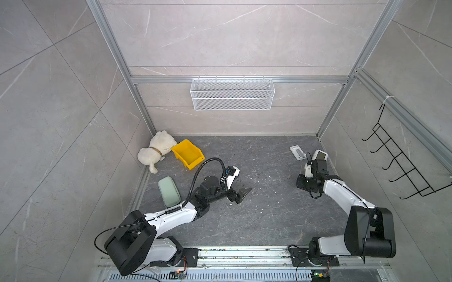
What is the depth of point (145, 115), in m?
1.10
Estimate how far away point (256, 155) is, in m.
1.12
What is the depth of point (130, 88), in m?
0.95
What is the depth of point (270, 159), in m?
1.10
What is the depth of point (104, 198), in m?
0.77
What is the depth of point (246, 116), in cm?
116.1
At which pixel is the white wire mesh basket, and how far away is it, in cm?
(208, 96), 90.5 cm
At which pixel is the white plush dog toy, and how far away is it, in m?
(161, 142), 1.073 m
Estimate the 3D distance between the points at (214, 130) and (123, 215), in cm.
74.3
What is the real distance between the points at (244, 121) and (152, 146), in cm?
61.6
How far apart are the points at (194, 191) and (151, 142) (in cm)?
57.1
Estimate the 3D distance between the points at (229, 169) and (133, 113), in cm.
69.3
